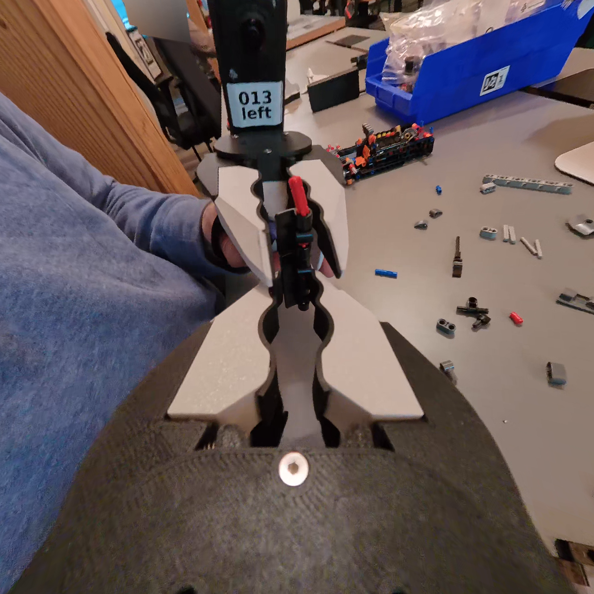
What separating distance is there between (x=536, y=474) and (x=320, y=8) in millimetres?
6224

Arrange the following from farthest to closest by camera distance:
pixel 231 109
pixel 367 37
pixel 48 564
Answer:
pixel 367 37, pixel 231 109, pixel 48 564

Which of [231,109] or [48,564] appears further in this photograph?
[231,109]

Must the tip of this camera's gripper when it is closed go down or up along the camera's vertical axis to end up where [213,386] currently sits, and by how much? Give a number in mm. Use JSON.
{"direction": "down", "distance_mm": 40}

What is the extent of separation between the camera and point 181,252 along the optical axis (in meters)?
0.272

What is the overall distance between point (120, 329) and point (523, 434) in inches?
11.49

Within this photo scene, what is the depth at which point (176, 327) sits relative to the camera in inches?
8.87

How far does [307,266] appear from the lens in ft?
0.400

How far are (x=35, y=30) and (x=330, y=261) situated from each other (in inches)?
25.66

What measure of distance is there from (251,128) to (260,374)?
8.02 inches

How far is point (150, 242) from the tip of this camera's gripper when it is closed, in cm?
21.0

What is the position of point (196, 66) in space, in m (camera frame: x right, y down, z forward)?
(-0.403, -0.923, 0.996)

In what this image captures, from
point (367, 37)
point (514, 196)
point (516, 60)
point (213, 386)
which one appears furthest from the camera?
point (367, 37)

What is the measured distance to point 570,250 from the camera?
24.1 cm

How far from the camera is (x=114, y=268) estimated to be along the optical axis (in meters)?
0.206

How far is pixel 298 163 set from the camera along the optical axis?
168 millimetres

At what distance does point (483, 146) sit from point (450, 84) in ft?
0.447

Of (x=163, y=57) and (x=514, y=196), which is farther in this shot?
(x=163, y=57)

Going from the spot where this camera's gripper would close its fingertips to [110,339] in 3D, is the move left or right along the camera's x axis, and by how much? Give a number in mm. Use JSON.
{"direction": "left", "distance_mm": 131}

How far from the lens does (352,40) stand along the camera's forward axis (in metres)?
1.116

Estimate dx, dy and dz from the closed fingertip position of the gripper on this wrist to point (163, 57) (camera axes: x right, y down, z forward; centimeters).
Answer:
(-40.9, -71.7, 60.9)

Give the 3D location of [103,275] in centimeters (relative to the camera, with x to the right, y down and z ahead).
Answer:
(-15.0, -1.6, 19.3)

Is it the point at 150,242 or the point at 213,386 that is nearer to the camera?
the point at 213,386

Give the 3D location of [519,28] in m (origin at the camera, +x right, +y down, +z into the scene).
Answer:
(0.335, -0.404, 0.375)

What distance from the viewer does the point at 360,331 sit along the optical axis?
3.53 inches

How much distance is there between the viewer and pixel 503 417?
0.178 m

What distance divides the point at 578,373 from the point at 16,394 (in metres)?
0.351
